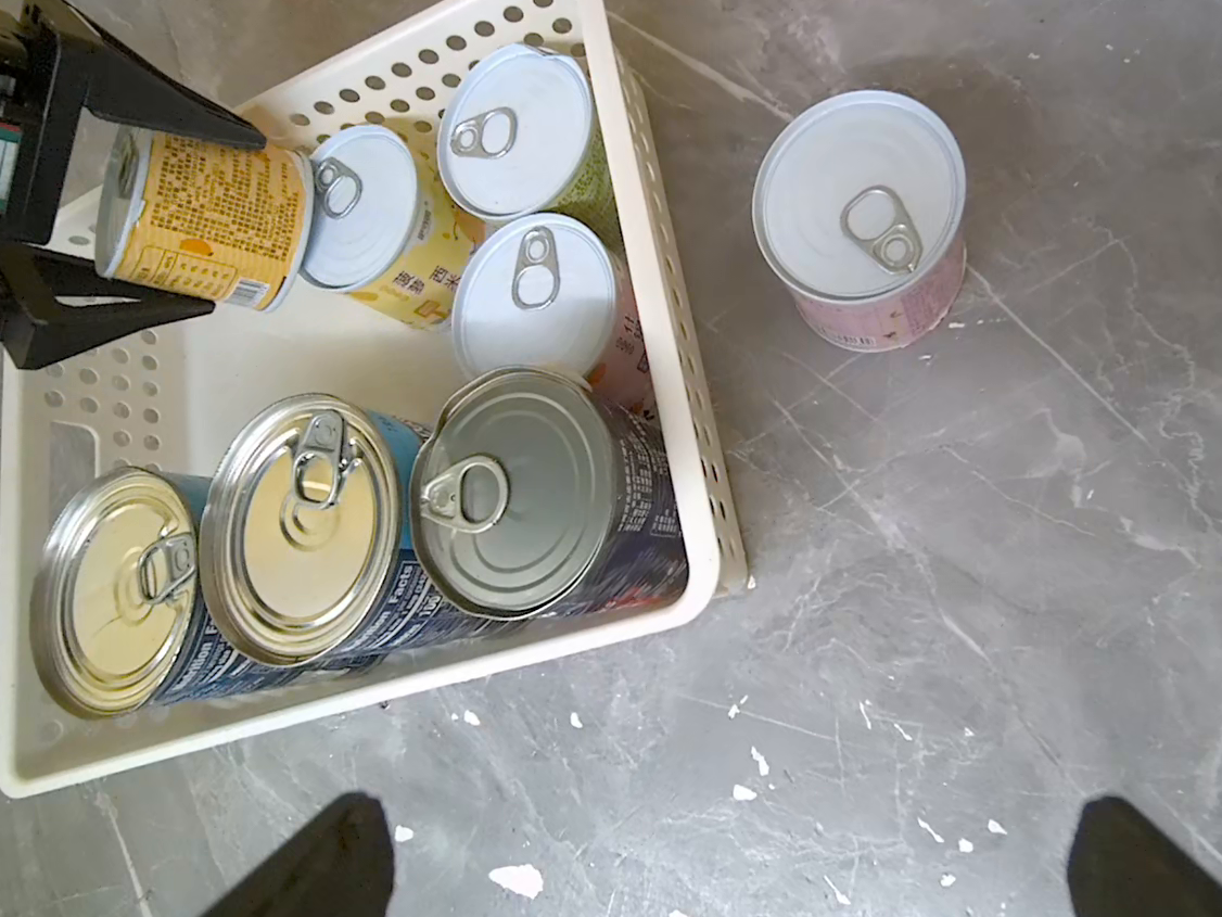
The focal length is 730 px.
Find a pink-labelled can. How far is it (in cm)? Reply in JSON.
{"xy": [857, 189], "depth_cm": 26.2}
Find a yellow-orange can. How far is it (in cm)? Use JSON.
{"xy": [206, 212], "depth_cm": 29.7}
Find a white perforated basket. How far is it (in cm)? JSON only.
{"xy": [163, 393], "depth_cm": 42.3}
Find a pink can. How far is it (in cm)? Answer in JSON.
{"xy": [546, 302], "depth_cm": 29.4}
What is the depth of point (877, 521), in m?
0.297
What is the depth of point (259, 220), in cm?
31.2
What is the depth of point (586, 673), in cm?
32.6
